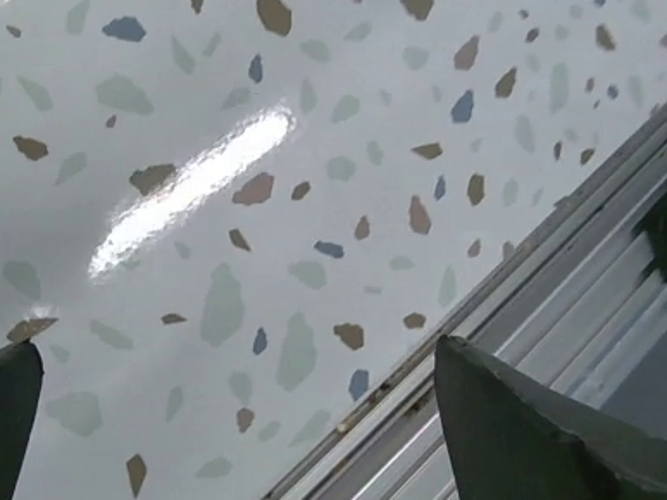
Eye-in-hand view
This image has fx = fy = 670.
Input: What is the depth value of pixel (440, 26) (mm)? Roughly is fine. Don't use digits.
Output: Three hundred twenty-six millimetres
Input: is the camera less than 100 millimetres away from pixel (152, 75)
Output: No
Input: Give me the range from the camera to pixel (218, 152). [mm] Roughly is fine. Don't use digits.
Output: Two hundred seventy millimetres
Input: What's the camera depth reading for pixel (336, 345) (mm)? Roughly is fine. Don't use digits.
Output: Three hundred seventeen millimetres
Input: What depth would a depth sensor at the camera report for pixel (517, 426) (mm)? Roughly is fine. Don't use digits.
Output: One hundred four millimetres
